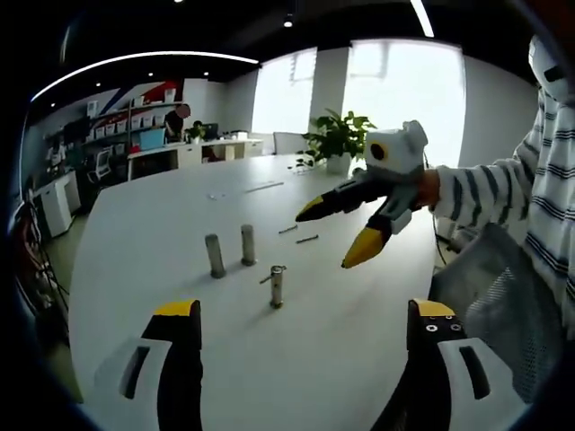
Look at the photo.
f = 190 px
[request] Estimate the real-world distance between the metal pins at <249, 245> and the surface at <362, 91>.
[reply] 112.8 inches
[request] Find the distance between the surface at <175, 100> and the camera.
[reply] 137.6 inches
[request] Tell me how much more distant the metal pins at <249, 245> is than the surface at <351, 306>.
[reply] 1.7 inches
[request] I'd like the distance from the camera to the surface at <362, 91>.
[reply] 86.6 inches
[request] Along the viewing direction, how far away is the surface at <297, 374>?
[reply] 5.7 inches
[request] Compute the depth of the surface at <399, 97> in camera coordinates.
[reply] 74.6 inches
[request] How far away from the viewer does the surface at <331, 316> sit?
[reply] 8.7 inches
